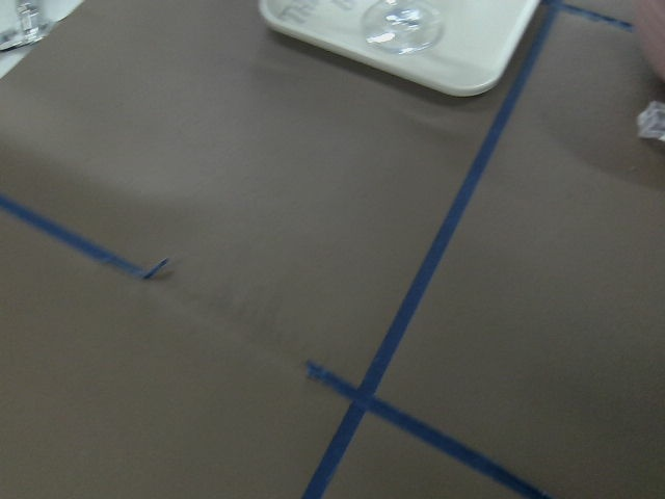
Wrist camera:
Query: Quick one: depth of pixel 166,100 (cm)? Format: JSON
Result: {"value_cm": 40.5}
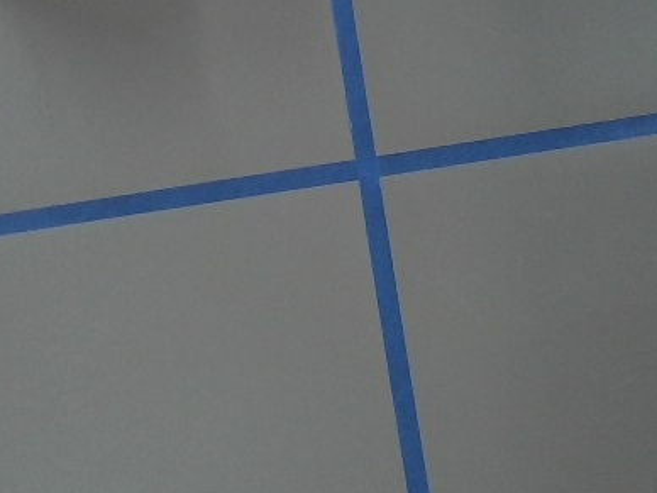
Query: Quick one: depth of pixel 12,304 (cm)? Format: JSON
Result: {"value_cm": 36.7}
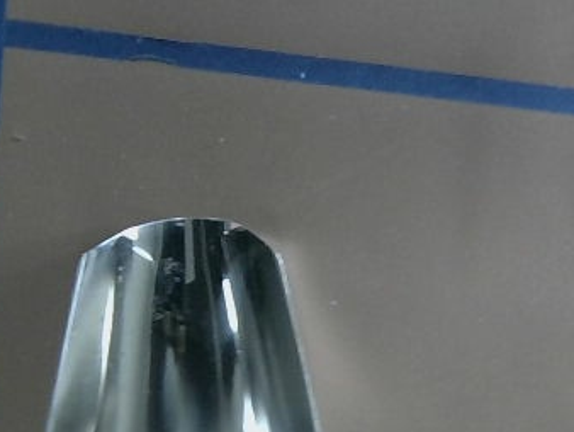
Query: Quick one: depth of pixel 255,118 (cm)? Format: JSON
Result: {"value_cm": 33.0}
